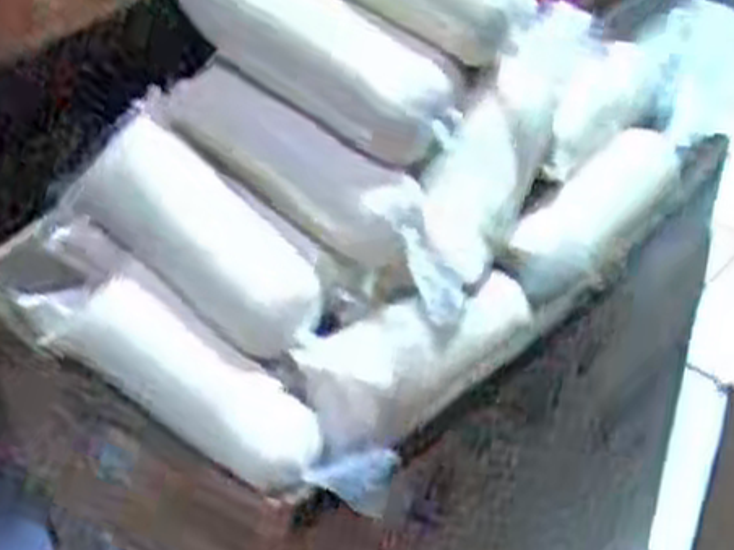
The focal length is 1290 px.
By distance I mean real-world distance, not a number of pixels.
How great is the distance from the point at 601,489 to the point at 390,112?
1.348 feet

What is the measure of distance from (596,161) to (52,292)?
281 mm

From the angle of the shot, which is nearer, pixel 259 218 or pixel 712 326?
pixel 259 218

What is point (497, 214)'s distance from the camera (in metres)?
0.613

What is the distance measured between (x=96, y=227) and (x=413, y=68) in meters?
0.172

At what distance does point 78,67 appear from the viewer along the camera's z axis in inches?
24.50

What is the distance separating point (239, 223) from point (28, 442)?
199 millimetres

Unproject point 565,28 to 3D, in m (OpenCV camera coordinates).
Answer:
(0.102, -0.127, 0.660)

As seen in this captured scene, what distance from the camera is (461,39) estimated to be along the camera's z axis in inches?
24.07

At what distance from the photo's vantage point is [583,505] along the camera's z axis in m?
0.877

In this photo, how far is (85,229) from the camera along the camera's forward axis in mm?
631

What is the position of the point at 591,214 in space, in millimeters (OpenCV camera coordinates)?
(120, -32, 682)

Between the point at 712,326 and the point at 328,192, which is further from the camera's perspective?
the point at 712,326

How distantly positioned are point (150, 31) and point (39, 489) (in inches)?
11.22

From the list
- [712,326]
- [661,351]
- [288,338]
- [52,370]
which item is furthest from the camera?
[712,326]

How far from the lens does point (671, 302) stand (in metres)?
0.824

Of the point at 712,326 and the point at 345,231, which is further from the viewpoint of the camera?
the point at 712,326

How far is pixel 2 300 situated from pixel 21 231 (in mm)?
36

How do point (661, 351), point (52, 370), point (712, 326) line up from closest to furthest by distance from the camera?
point (52, 370) → point (661, 351) → point (712, 326)

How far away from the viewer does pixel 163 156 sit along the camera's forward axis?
2.027 ft

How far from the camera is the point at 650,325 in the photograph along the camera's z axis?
31.92 inches

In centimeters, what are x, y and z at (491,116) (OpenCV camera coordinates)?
(6.1, -7.8, 63.0)

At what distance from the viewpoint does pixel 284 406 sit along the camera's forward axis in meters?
0.575
